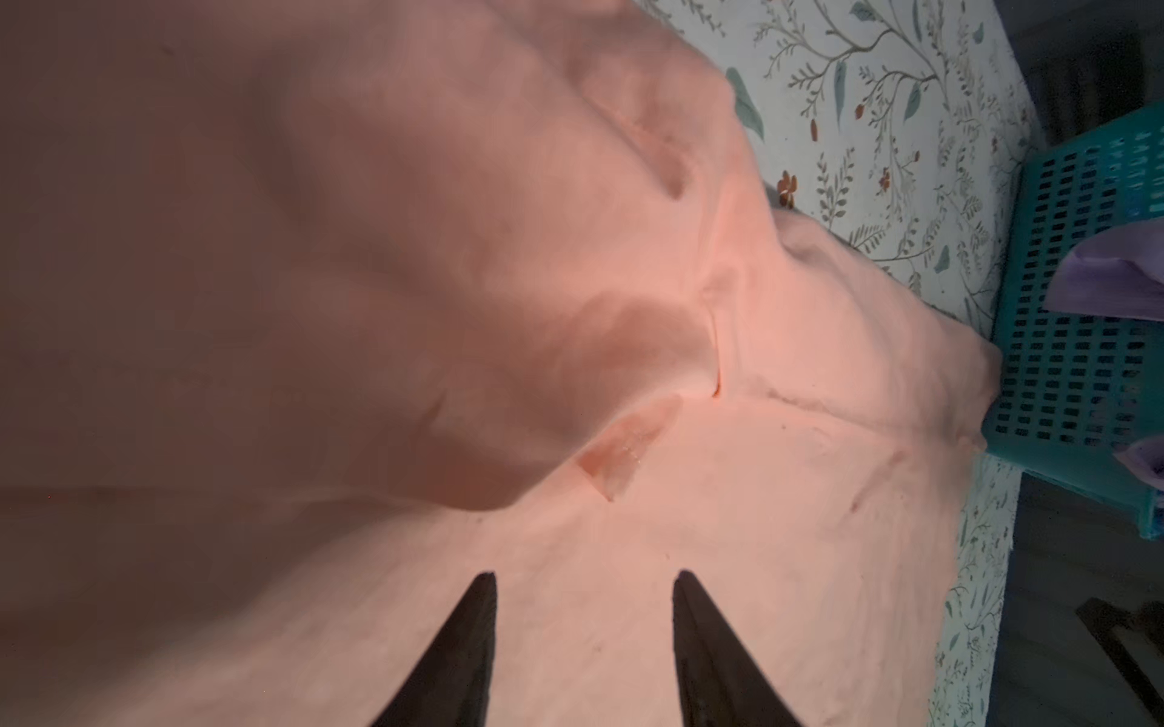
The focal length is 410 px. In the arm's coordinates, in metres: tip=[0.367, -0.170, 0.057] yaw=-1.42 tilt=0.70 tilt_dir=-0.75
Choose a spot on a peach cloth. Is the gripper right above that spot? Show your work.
Peach cloth: at (422, 324)
Spot straight below the gripper: (507, 533)
Offset right in the image ~ -0.025 m
Offset up in the image ~ 0.060 m
Image right, in the arm's axes = (cos(yaw), sin(yaw)) = (cos(-1.42), sin(-1.42)) = (0.150, -0.989)
Image up, in the arm's axes = (-sin(yaw), cos(yaw)) = (0.989, 0.150)
Move = offset right * image right + offset up * image up = -0.025 * (0.150, -0.989) + 0.060 * (0.989, 0.150) = (0.056, 0.034) m
Target = tip + move = (0.367, -0.170) + (0.056, 0.034) = (0.423, -0.136) m
Distance to move = sqrt(0.056**2 + 0.034**2) = 0.066 m
Lined up (within 0.02 m)? 0.066 >= 0.02, so no
